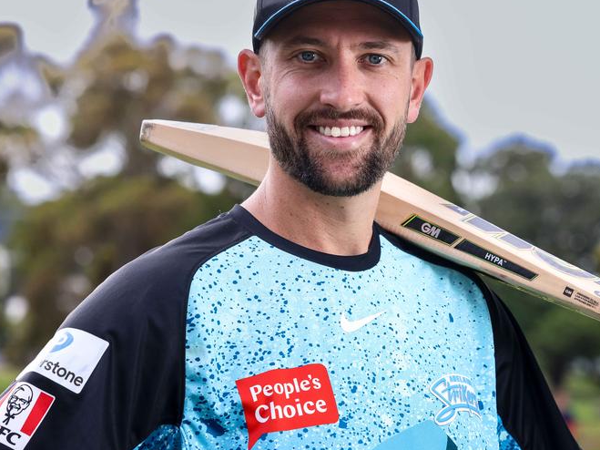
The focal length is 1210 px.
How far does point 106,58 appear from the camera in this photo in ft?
96.4

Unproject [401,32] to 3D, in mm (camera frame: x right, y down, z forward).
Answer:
(195, -368, 2318)

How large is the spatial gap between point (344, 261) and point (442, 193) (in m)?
22.9

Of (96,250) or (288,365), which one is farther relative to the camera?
(96,250)

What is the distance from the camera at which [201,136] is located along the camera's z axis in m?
2.96

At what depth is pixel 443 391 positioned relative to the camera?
2332 mm

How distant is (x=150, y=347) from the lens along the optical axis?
2091mm

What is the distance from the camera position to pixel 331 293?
231 centimetres

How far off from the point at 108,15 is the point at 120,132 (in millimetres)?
25830

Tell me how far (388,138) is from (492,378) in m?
0.56

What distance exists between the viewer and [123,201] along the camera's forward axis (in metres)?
27.2

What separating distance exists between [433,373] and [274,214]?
0.44 meters

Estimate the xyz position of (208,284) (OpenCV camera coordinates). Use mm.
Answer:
(-165, 108, 2214)

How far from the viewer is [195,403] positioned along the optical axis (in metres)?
2.12

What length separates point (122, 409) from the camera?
6.66 feet

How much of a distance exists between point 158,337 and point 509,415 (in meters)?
0.82

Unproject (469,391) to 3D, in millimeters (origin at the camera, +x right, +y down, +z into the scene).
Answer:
(335, 329, 2390)

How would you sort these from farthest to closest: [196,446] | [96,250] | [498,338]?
[96,250]
[498,338]
[196,446]

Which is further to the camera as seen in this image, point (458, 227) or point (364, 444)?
point (458, 227)

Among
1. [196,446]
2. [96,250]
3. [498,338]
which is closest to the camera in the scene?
[196,446]

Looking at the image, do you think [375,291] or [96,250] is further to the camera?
[96,250]

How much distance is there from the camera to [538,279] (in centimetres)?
279

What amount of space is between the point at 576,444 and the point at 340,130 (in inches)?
35.5
